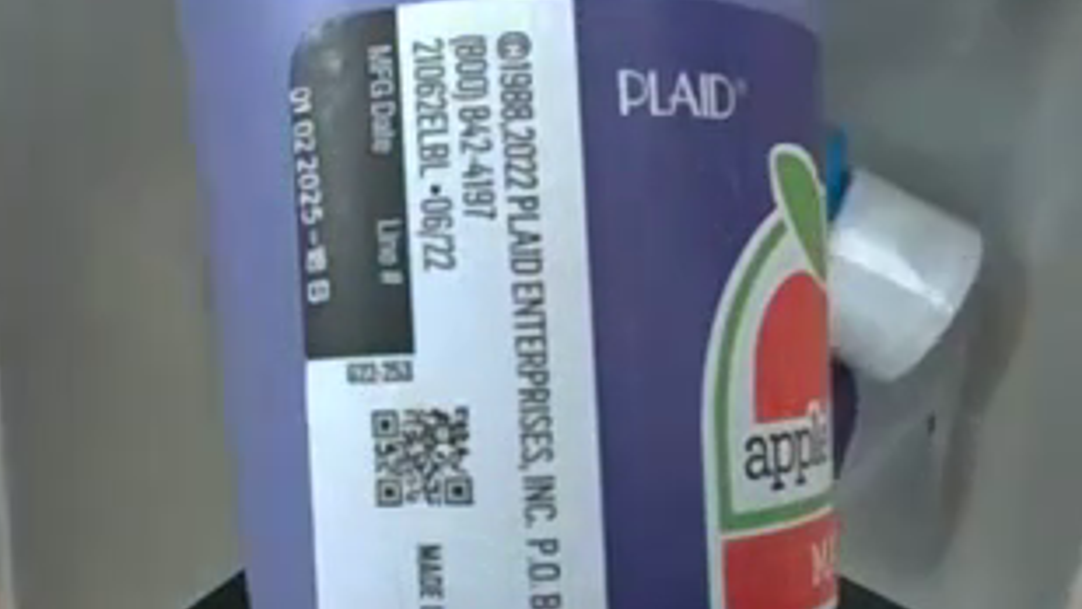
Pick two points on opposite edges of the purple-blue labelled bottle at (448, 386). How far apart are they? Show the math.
Real size: about 3.8 cm
Edge pixels: (229, 393), (828, 374)
Size in the image = sqrt((828 - 229)^2 + (393 - 374)^2) = 599 px
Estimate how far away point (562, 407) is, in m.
0.065
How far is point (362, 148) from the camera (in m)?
0.066
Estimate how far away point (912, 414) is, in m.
0.193
